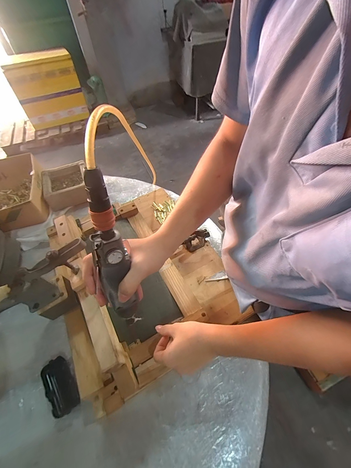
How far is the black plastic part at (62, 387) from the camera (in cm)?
45.5
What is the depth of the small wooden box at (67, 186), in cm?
82.8
